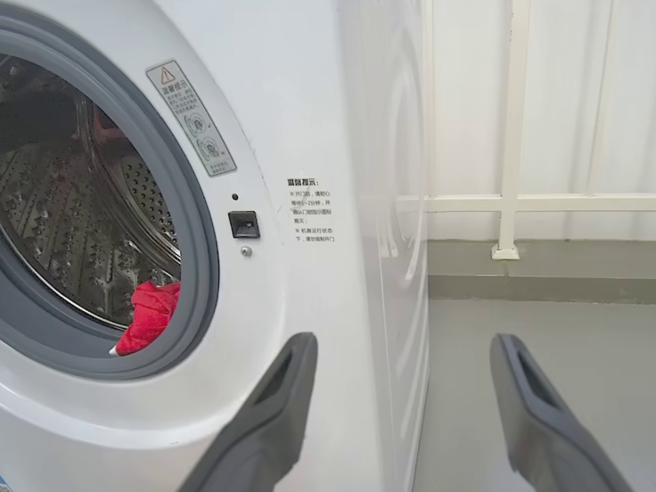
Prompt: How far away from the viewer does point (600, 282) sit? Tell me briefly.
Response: Depth: 105.1 centimeters.

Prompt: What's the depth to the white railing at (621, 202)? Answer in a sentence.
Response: I'd estimate 110.3 centimeters.

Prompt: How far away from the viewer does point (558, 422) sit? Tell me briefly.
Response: 7.1 centimeters, roughly.

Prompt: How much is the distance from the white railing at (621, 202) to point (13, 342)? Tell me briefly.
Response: 129.4 centimeters

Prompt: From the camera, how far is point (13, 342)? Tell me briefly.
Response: Estimated at 50.6 centimeters.

